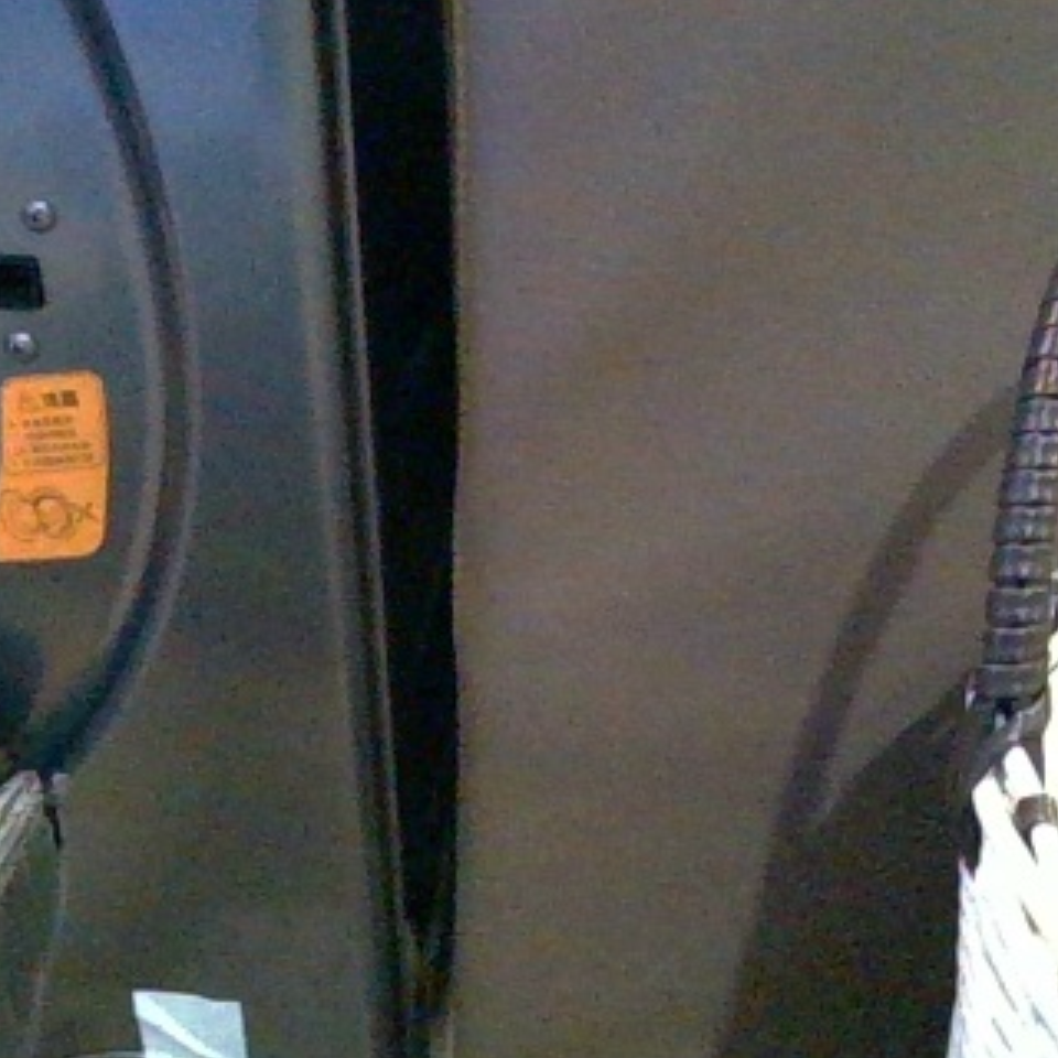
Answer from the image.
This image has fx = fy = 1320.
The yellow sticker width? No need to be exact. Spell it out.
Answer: Three centimetres
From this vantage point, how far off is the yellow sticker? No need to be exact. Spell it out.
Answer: Thirty-seven centimetres
